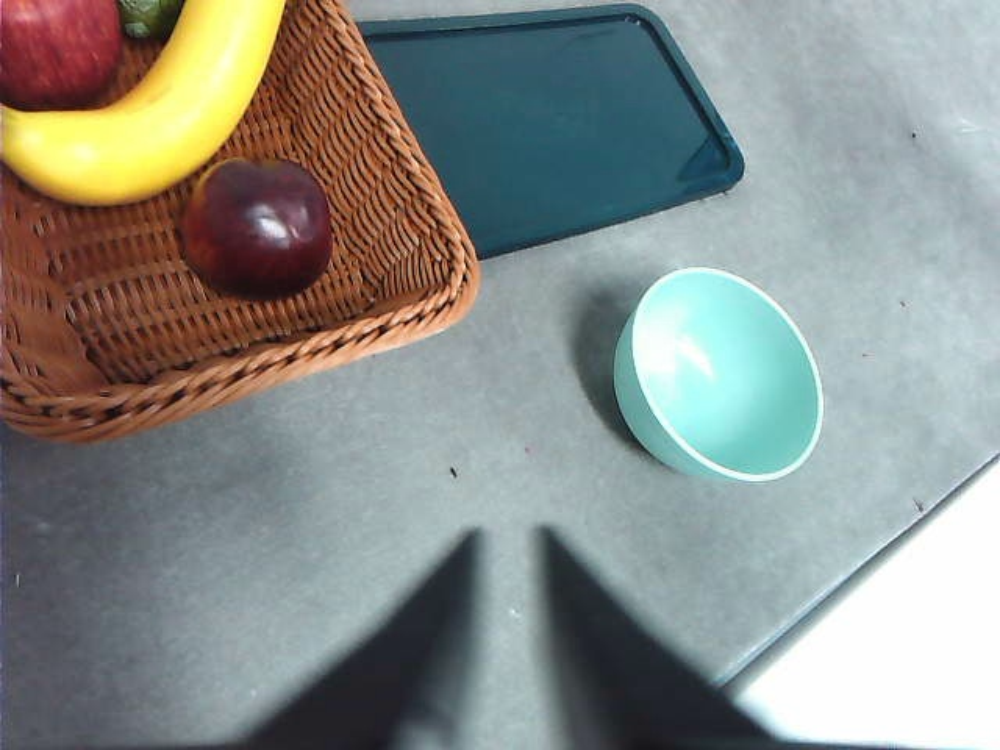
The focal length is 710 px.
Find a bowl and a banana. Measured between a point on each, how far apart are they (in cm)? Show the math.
Bowl: at (716, 375), depth ≈ 44.1 cm
Banana: at (122, 152), depth ≈ 29.3 cm
Offset across the image ≈ 30.1 cm
Depth offset = 44.1 - 29.3 = 14.8 cm
Straight-line distance = √(offset across the image² + depth offset²) = √(30.1² + 14.8²) = 33.5 cm
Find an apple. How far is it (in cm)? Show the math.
Location: (255, 227)
Opposite edges: (254, 299), (259, 163)
Span in pixels = √((259 - 254)² + (299 - 163)²) = 136 px
Real span ≈ 5.7 cm
Depth = focal length × real span / span in pixels = 710 × 5.7 / 136 = 29.8 cm
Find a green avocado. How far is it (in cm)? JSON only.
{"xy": [147, 24], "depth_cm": 33.4}
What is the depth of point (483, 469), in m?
0.361
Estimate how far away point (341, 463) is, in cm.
33.3
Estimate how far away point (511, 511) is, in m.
0.358
